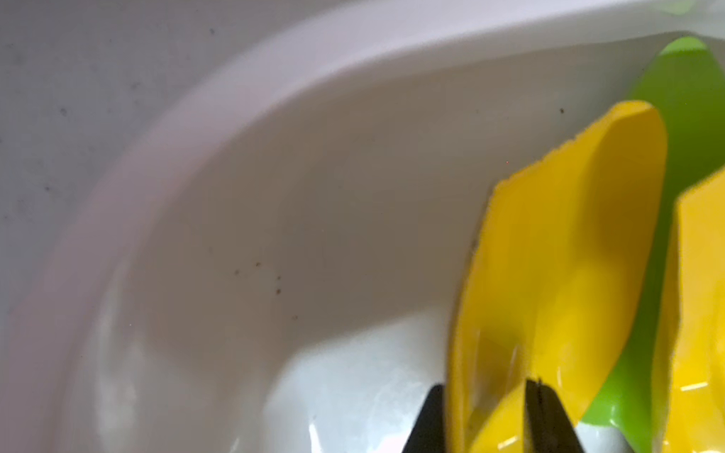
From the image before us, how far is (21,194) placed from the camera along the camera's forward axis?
0.374ft

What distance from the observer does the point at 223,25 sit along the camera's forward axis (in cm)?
10.7

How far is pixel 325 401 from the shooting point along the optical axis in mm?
129

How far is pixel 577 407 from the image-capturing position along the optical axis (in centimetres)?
11.6

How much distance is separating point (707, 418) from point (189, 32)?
0.505ft

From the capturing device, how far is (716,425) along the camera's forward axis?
0.12 metres

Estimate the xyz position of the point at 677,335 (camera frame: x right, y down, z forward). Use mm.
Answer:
(73, 25, 102)

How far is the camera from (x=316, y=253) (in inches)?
4.71

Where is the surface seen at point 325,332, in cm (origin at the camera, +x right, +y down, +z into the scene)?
(-0.7, 2.3, 12.5)

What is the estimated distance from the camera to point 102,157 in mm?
113

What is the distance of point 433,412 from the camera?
0.09m

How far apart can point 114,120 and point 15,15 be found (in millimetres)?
24

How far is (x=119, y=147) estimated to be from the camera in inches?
4.43

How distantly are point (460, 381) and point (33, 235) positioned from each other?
0.09 meters

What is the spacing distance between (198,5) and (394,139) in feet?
0.16

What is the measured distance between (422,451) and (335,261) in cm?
5.0

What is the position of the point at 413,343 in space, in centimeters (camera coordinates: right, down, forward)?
(1.4, 2.7, 12.8)

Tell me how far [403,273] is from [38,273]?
73 millimetres
